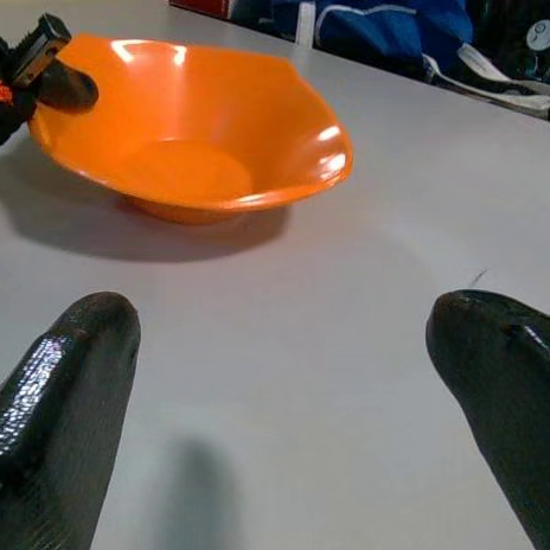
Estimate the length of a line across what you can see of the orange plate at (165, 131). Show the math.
Actual size ≈ 18.3 cm
Edges: (33, 118), (352, 150)
Apparent size = √((352 - 33)² + (150 - 118)²) = 321 px
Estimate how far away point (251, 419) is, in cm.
18.2
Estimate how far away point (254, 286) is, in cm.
24.9
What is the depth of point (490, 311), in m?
0.080
